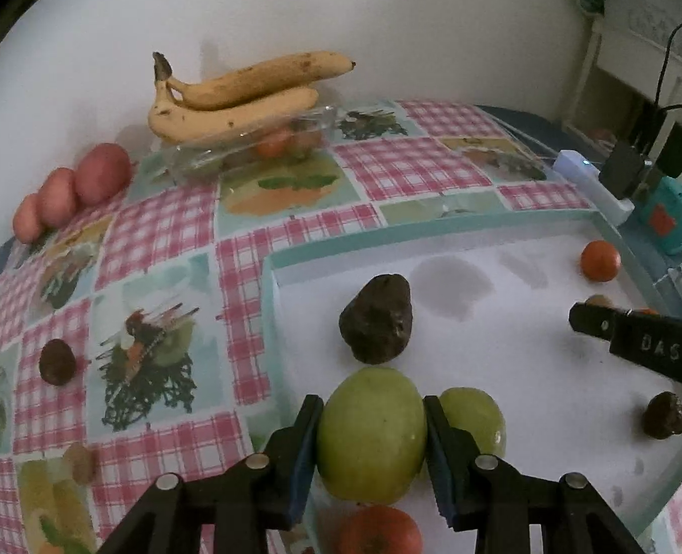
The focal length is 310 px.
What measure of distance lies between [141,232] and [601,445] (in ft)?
1.307

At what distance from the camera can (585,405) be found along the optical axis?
0.137 m

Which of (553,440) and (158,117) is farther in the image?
(158,117)

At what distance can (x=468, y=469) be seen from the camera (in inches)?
2.52

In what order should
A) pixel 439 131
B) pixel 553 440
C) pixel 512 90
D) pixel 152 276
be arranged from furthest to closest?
pixel 512 90 > pixel 439 131 > pixel 152 276 > pixel 553 440

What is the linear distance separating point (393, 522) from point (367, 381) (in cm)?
6.3

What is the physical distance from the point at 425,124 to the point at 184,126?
29.1 cm

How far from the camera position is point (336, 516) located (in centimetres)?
11.4

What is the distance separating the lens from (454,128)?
0.364 m

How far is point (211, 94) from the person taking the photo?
9.99 inches

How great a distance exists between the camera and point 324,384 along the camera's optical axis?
15.7 cm

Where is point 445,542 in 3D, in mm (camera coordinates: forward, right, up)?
(101, 49, -126)

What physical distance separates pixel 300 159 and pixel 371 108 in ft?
0.570

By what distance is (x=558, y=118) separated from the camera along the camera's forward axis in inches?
18.66

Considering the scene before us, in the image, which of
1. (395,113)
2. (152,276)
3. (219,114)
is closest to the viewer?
(152,276)

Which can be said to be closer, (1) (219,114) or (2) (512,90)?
(1) (219,114)

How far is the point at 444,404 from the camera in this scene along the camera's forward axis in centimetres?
12.1

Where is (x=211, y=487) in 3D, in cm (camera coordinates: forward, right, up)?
(6.2, -3.6, -5.3)

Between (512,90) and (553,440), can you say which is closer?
(553,440)

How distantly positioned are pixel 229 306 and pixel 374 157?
203 millimetres

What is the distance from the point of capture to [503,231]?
213 millimetres

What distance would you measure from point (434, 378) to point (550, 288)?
12.3 centimetres

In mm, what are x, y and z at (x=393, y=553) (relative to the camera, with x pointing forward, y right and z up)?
(81, 18, -104)
